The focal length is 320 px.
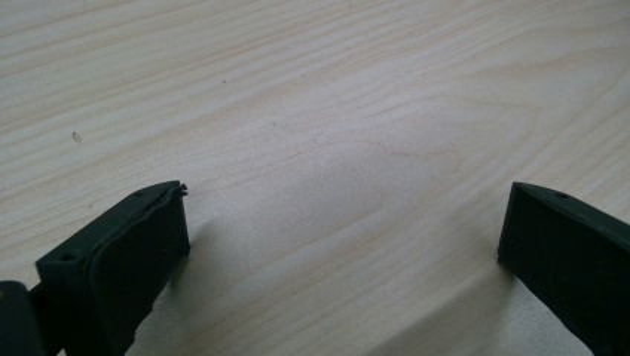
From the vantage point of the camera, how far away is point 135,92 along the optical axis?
0.406ft

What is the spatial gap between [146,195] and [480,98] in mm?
118

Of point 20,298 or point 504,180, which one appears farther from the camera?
point 504,180

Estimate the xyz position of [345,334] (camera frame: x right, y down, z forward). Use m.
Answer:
(0.008, 0.042, 0.086)

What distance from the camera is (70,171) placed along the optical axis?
0.108 metres

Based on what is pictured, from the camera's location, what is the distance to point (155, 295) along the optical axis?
7.2cm

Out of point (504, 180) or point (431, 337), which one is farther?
point (504, 180)

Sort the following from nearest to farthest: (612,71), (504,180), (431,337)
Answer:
(431,337) → (504,180) → (612,71)

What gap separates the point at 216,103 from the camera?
0.121m

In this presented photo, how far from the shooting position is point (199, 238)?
9.8 centimetres

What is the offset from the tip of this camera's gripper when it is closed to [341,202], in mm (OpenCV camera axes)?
(-1, 0, -10)

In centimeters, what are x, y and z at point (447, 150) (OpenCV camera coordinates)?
(4.6, -1.0, 11.2)

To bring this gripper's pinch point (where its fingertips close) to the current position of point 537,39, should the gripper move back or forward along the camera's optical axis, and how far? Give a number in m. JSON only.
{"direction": "forward", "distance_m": 0.023}

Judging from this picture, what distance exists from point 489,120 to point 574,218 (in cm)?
6.5

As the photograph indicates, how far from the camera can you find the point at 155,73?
0.420 ft

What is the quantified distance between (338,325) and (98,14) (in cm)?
16.4

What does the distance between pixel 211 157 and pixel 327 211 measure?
44 millimetres

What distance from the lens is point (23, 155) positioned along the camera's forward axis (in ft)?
0.365

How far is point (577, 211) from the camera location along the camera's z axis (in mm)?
63

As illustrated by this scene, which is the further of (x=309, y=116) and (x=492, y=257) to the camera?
(x=309, y=116)

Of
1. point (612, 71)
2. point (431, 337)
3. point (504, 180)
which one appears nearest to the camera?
point (431, 337)

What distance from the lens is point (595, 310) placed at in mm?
59

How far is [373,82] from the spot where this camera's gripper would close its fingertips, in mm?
48

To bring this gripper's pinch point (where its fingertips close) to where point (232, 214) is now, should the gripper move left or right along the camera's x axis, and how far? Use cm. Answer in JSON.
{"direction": "left", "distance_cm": 3.5}

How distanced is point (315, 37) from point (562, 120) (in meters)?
0.100

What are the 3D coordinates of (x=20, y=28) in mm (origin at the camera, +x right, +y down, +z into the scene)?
(-128, -65, 140)

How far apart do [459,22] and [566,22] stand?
0.155 feet
